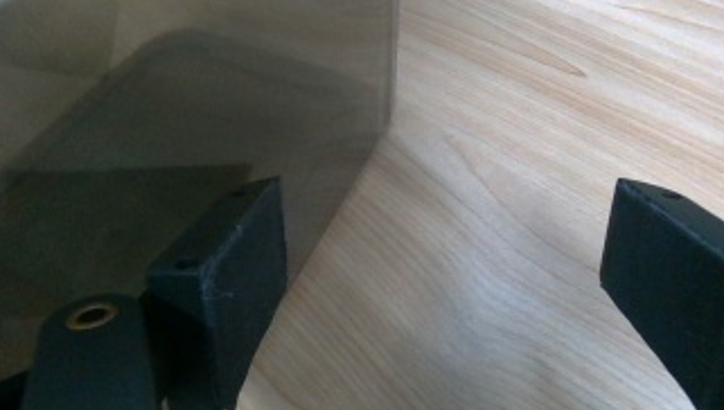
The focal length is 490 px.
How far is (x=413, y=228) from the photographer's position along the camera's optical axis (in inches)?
6.27

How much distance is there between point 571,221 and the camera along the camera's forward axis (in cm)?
15.4

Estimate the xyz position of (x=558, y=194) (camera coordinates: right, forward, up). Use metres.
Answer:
(0.066, 0.159, 0.003)

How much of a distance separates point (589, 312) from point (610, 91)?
90mm

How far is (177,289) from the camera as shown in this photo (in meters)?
0.068

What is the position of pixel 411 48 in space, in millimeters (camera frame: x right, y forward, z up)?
(21, 203, 66)

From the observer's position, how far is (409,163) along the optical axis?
0.568 ft

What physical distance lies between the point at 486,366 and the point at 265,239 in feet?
0.259

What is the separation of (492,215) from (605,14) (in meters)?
0.114

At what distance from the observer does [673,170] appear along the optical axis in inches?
6.23

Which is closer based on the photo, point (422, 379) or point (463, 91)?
point (422, 379)

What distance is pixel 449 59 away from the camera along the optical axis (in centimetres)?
19.8

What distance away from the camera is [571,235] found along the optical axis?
151mm

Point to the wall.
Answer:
(145, 122)

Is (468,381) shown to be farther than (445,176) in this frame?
No

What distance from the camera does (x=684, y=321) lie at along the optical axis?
76 millimetres

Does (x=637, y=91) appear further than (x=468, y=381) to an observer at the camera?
Yes

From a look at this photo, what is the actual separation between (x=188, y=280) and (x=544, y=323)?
4.20 inches
